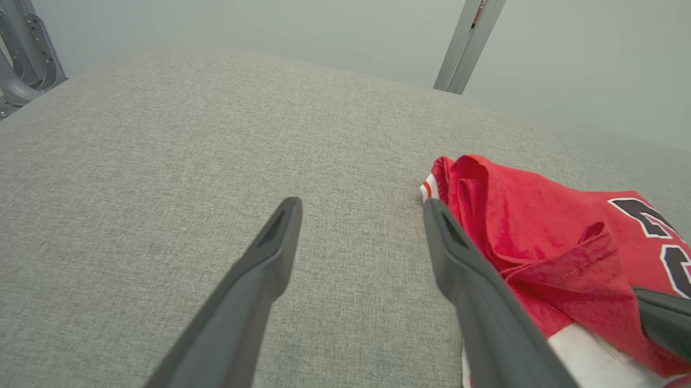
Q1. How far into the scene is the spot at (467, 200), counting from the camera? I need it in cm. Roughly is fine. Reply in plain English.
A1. The distance between the lens and the spot at (467, 200) is 21 centimetres.

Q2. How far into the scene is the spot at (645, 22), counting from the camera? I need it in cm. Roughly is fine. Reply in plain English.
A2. The distance between the lens and the spot at (645, 22) is 58 centimetres.

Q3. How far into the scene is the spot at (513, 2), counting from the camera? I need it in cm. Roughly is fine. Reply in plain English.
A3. The distance between the lens and the spot at (513, 2) is 59 centimetres.

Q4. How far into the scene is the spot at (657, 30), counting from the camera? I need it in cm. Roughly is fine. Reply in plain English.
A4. The distance between the lens and the spot at (657, 30) is 59 centimetres.

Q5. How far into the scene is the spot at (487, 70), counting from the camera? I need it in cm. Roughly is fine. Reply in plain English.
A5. The distance between the lens and the spot at (487, 70) is 69 centimetres.

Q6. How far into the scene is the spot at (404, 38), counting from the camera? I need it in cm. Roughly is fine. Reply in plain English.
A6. The distance between the lens and the spot at (404, 38) is 66 centimetres.

